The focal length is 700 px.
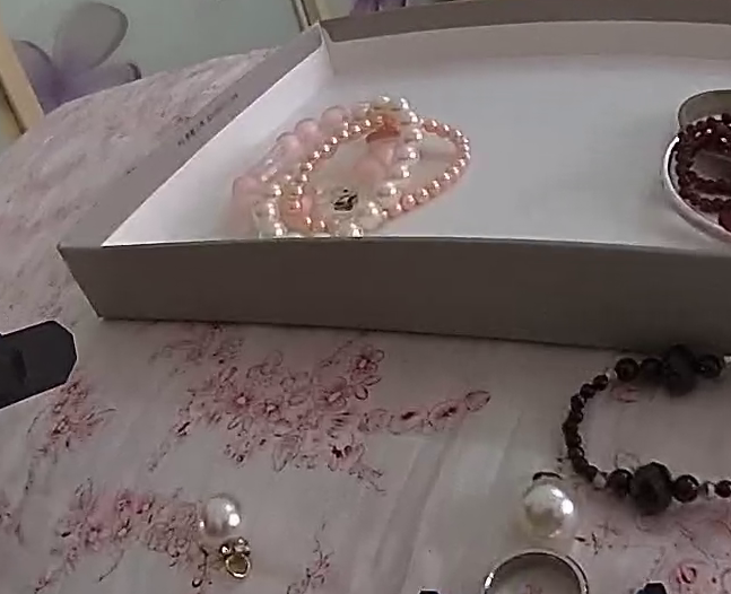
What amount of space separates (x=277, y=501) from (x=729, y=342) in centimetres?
11.3

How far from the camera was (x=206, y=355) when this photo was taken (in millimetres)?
219

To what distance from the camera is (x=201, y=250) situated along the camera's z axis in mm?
201

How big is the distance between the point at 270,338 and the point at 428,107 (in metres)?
0.146

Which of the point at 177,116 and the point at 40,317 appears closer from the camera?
the point at 40,317

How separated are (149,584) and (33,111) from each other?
976mm

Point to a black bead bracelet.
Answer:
[723, 436]

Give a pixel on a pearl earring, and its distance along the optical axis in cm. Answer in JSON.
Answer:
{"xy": [546, 509], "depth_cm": 12.6}

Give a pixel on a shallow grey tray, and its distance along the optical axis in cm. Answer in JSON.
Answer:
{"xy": [601, 311], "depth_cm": 15.4}

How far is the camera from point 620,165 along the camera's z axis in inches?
8.97

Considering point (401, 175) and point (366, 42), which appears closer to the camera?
point (401, 175)

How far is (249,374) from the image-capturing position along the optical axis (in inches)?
8.02

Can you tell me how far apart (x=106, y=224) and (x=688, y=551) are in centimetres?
23.1

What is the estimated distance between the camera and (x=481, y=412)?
0.163 m

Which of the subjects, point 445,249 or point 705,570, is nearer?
point 705,570

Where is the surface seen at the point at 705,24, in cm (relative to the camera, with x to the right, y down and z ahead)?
(14.5, -13.3, 27.7)

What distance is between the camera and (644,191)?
0.695ft

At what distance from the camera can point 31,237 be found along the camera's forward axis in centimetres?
36.8

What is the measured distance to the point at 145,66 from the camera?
1.195 m

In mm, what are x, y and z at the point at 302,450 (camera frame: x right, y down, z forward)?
(-17, 38, 173)
